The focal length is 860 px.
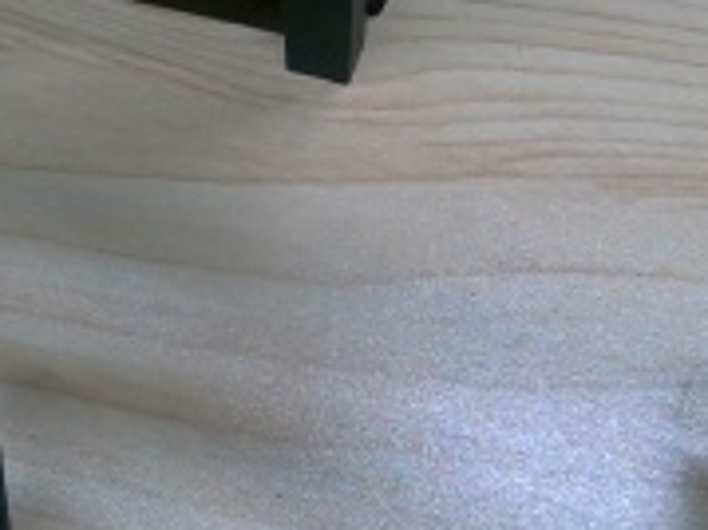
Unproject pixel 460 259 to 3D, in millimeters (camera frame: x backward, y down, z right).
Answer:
(-162, -1, 20)

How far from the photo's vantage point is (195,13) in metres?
0.19

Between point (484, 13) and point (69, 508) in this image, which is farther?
point (484, 13)

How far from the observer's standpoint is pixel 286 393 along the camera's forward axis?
0.15 meters

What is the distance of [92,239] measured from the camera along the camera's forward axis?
6.41 inches

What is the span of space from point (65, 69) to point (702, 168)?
0.13m

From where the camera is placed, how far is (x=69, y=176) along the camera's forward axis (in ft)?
0.56

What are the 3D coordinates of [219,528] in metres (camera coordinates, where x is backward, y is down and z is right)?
(-0.137, 0.043, -0.022)

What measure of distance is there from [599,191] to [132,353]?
93mm

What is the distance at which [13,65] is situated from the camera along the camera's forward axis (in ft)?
0.60

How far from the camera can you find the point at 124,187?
168mm

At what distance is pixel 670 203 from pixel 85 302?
11.2 centimetres

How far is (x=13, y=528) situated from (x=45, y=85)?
0.09 m

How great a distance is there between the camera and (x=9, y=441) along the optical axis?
0.14 m

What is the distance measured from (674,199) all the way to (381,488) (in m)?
0.08

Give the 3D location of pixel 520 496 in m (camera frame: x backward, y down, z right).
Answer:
(-0.141, 0.038, 0.027)

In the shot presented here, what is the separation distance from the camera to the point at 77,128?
0.17m

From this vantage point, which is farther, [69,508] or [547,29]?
[547,29]

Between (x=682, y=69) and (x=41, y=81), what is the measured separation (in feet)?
0.44

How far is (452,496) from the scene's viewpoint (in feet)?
0.46
